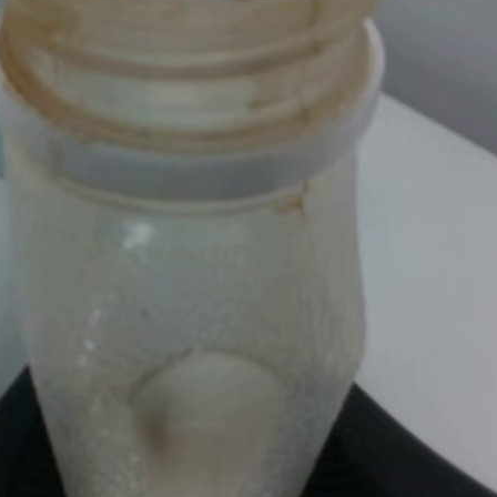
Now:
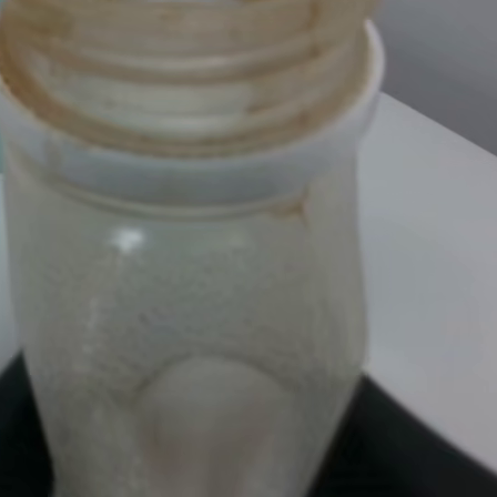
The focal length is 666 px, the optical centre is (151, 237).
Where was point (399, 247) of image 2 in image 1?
[413, 252]
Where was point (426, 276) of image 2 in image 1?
[438, 279]
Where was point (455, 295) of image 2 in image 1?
[464, 296]
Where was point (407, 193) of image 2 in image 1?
[417, 198]
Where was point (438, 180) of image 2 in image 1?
[445, 184]
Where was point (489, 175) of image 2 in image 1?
[491, 177]
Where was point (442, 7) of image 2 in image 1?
[446, 17]
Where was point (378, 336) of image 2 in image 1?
[397, 337]
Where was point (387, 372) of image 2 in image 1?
[407, 370]
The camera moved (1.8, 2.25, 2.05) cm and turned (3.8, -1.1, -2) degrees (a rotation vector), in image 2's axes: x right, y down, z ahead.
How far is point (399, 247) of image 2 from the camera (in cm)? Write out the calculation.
In image 1: (413, 252)
Lens distortion: small
With the camera's turn undone = (413, 252) rotated by (-3.8, 1.1, 2) degrees = (428, 306)
Parallax in y = 306 - 247 = 59 px
Pixels from centre = 306 - 237 = 69 px
Depth = (focal length * move down - pixels from centre * move ahead) / parallax = (666 * 2.25 - 69 * 2.05) / 59 = (1498.5 - 141.45) / 59 = 1357.05 / 59 = 23.0 cm
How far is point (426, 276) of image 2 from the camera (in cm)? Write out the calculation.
In image 1: (438, 279)
Lens distortion: small
With the camera's turn undone = (438, 279) rotated by (-3.8, 1.1, 2) degrees = (453, 335)
Parallax in y = 335 - 276 = 59 px
Pixels from centre = 335 - 237 = 98 px
Depth = (focal length * move down - pixels from centre * move ahead) / parallax = (666 * 2.25 - 98 * 2.05) / 59 = (1498.5 - 200.9) / 59 = 1297.6 / 59 = 22.0 cm
